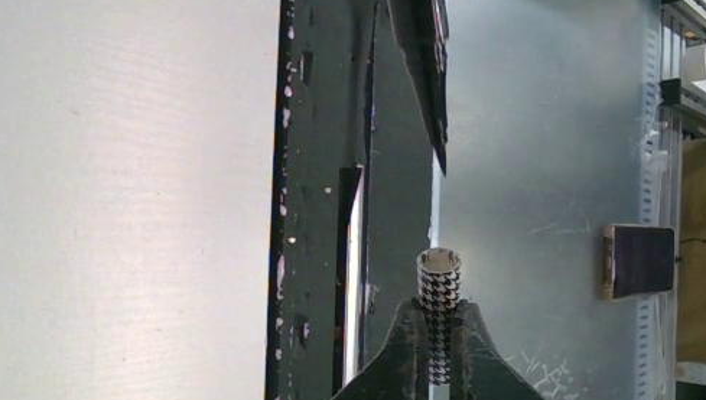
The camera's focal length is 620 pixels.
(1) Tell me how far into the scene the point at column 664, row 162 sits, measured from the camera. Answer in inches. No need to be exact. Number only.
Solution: 27
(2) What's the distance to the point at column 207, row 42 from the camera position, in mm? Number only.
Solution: 334
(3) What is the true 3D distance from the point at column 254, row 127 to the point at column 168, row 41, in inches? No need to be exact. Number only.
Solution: 2
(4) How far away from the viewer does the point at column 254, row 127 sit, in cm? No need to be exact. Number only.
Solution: 35
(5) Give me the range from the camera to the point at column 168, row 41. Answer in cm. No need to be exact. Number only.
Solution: 32
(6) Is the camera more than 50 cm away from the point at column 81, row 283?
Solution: no
